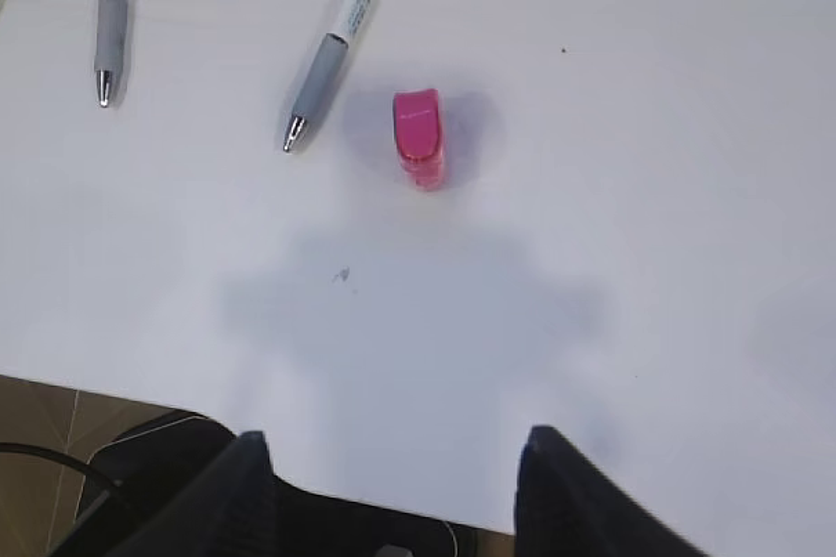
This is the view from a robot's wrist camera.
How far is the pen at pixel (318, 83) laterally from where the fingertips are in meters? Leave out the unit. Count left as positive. +0.03
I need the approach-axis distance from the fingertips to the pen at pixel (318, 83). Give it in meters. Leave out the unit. 0.22
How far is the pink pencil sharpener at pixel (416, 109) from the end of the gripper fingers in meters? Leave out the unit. 0.19
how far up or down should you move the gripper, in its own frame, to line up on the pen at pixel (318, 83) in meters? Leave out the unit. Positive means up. +0.04
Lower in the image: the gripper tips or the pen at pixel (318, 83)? the gripper tips
